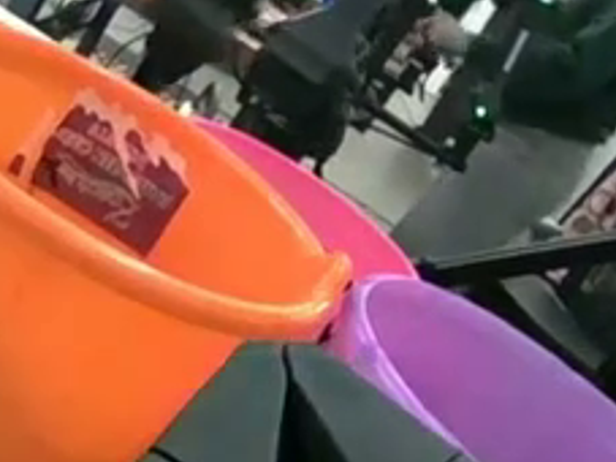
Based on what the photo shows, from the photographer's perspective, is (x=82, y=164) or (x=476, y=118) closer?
(x=82, y=164)

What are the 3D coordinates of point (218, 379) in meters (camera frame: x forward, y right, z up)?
(0.092, -0.010, -0.016)

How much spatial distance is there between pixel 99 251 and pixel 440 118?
1.845 m

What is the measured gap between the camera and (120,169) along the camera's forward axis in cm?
36.2

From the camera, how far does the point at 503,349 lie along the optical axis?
1.289 feet

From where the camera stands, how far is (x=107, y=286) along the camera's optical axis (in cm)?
21.7

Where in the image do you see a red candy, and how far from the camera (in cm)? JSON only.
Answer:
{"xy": [109, 169], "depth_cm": 36.2}

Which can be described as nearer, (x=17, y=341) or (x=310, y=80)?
(x=17, y=341)

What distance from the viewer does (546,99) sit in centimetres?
193.3

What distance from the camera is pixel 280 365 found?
0.317ft

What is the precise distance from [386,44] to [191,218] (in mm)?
400

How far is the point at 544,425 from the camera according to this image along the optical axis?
1.288 feet

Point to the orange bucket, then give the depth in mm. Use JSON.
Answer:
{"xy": [14, 281], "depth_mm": 223}

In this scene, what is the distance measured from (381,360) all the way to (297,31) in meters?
0.473

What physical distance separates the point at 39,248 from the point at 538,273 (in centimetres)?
59.4

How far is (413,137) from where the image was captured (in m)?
1.973

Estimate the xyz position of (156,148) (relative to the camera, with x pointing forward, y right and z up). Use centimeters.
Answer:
(36.2, -6.4, 3.4)

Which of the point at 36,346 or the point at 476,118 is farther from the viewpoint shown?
the point at 476,118

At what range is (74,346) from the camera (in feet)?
0.770
